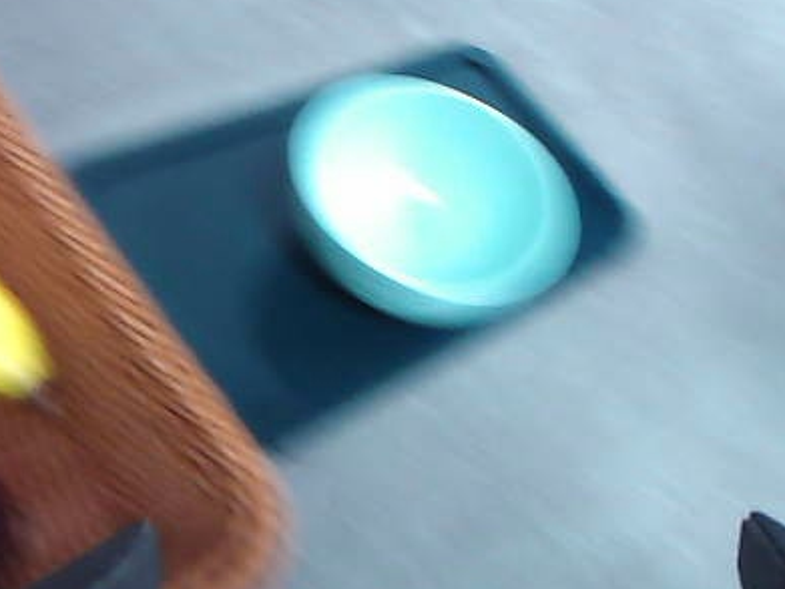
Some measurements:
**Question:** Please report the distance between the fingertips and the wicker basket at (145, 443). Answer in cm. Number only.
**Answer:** 21.7

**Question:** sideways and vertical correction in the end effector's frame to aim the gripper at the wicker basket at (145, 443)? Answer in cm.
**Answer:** left 10.6, down 7.6

